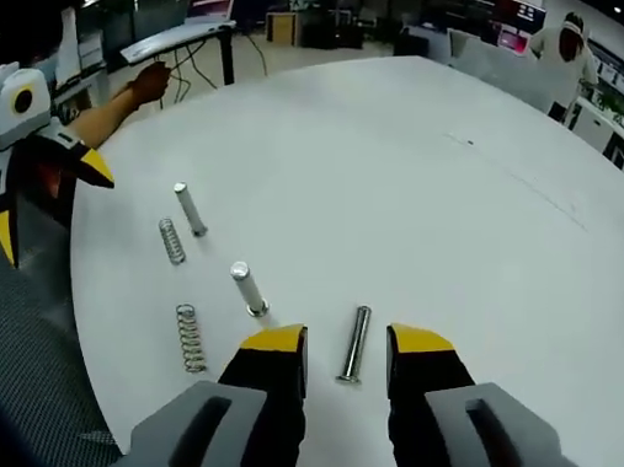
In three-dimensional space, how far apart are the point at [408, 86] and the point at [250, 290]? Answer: ~602 mm
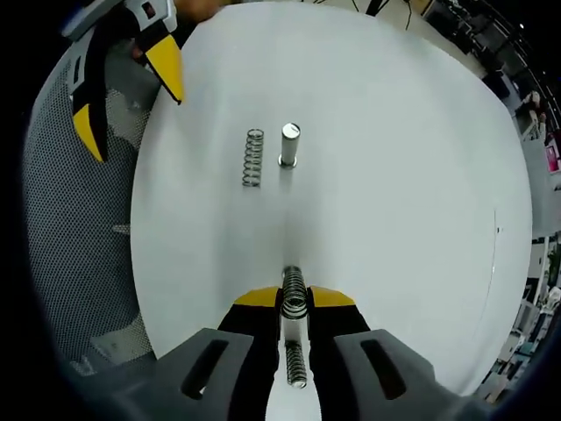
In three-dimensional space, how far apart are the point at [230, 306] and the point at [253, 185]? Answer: ~112 mm
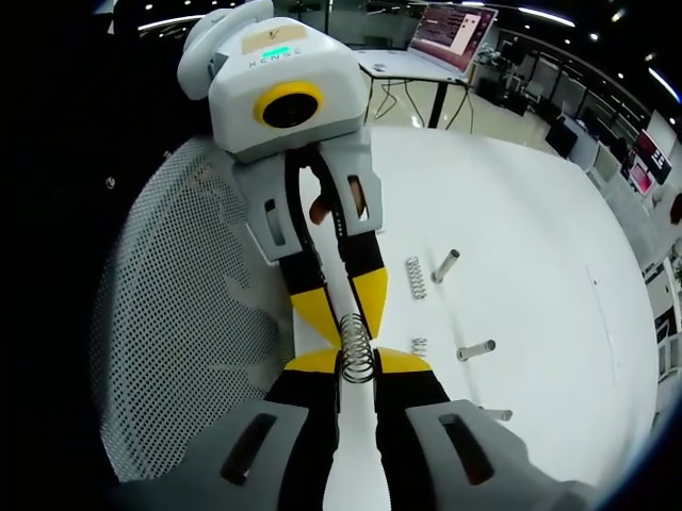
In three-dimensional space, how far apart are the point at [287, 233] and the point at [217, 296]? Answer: ~126 mm
